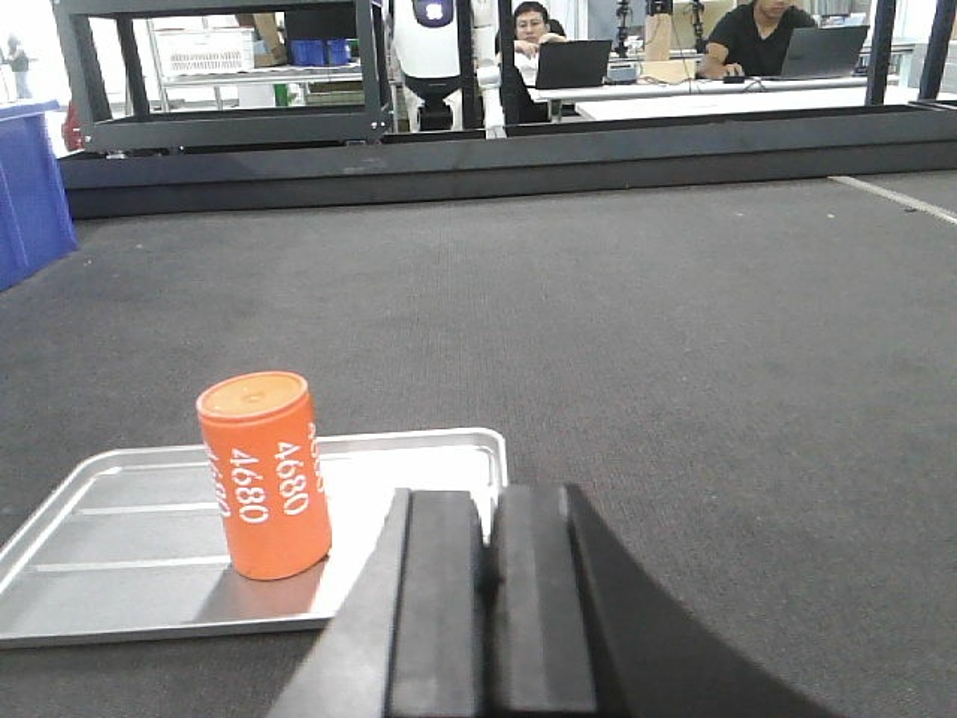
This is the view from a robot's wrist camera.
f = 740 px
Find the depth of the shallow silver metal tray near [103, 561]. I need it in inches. ~13.5in
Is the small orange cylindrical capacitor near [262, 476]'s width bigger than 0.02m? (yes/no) yes
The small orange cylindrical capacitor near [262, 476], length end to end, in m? ~0.089m
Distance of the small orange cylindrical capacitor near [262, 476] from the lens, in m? ~0.304m
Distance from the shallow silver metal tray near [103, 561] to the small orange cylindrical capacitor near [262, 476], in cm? ~10.2cm
